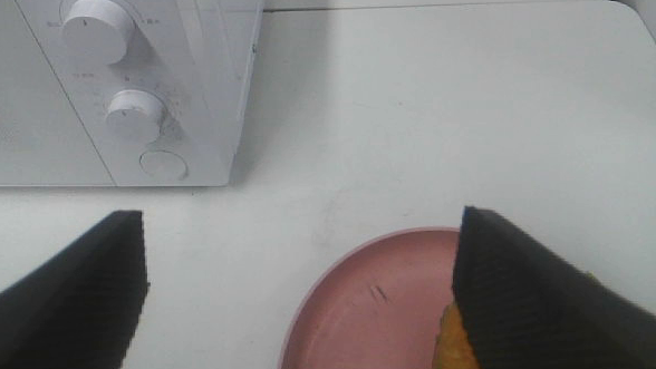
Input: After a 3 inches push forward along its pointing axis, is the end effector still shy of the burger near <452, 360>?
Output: Yes
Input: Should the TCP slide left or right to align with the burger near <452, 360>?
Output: right
